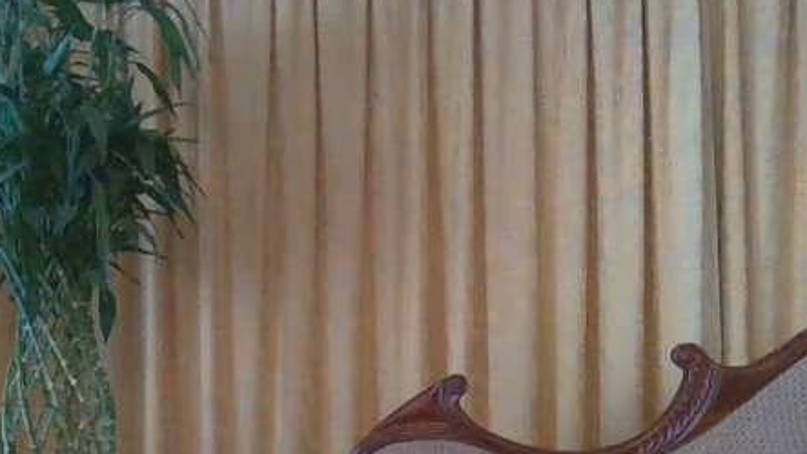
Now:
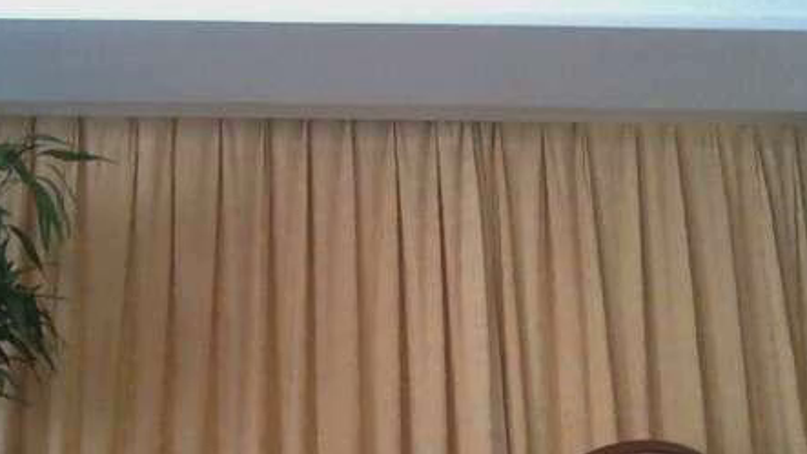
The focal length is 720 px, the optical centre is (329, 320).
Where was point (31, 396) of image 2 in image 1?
[178, 252]
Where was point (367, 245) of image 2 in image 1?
[547, 63]
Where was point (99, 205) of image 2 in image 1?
[235, 38]
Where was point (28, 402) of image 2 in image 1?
[174, 258]
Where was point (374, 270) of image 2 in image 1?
[556, 94]
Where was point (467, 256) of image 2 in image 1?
[678, 68]
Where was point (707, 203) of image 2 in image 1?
out of view
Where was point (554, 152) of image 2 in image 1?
out of view
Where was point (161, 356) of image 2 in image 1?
[310, 206]
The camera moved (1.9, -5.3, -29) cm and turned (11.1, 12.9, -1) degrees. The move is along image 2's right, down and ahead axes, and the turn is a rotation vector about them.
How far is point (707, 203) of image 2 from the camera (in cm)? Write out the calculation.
Same point in image 1: out of view, so can't triangulate
Estimated depth ≈ 280.8 cm
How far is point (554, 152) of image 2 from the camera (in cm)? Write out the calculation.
Same point in image 1: out of view, so can't triangulate
Estimated depth ≈ 283.1 cm
